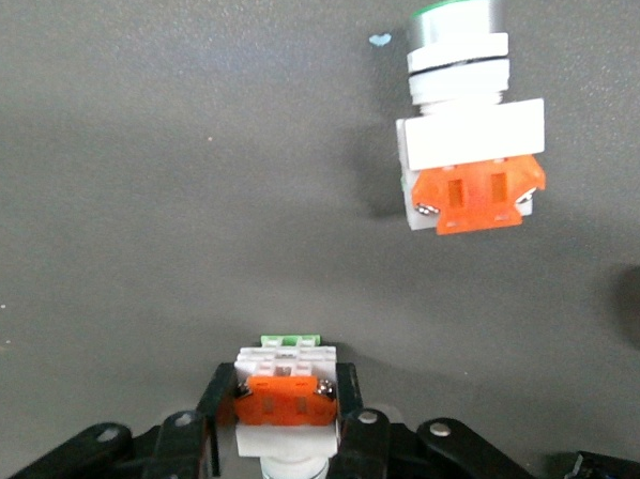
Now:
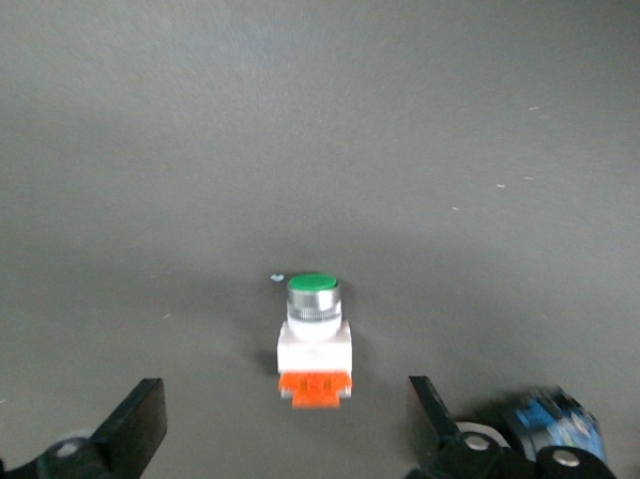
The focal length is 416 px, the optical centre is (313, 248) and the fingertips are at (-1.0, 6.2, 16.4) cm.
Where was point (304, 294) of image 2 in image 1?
[444, 11]
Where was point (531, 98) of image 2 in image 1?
out of view
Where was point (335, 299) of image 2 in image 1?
[497, 20]
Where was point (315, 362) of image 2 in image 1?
[473, 148]
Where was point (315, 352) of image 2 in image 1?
[473, 125]
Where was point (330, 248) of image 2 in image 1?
out of view
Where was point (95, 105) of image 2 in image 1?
out of view
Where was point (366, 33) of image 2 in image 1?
out of view
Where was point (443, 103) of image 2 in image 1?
out of view
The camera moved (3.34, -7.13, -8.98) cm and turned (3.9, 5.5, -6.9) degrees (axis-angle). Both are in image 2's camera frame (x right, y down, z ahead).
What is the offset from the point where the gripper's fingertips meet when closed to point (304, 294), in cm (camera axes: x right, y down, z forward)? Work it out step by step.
In image 1: (444, 11)
Lens distortion: small
Without the rotation = (444, 11) rotated by (-3.9, -5.5, 6.9) degrees = (422, 67)
Disparity in y = 67 - 294 = -227 px
Pixels from centre = 67 - 248 = -181 px
Depth = (focal length × move down - pixels from centre × move ahead) / disparity = (416 × (-7.13) - (-181) × (-8.98)) / (-227) = (-2966.08 - 1625.38) / (-227) = -4591.46 / (-227) = 20.2 cm
Right of the camera = (x - centre x) × depth / focal length = (304 - 313) × 20.2 / 416 = -0.4 cm
Down from the camera = (y - centre y) × depth / focal length = (294 - 248) × 20.2 / 416 = 2.2 cm
From the fingertips = (right, down, depth) - fingertips = (-0.4, 2.2, 20.2) - (-1.0, 6.2, 16.4) = (0.6, -4.0, 3.8) cm
Would closing now pinch that exact spot? no
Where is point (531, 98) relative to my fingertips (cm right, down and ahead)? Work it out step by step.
In image 1: out of view, so can't triangulate
Estimated depth ≈ 20.0 cm
Right of the camera = (x - centre x) × depth / focal length = (531 - 313) × 20.0 / 416 = 10.5 cm
Down from the camera = (y - centre y) × depth / focal length = (98 - 248) × 20.0 / 416 = -7.2 cm
From the fingertips = (right, down, depth) - fingertips = (10.5, -7.2, 20.0) - (-1.0, 6.2, 16.4) = (11.5, -13.4, 3.6) cm
Would closing now pinch that exact spot? no
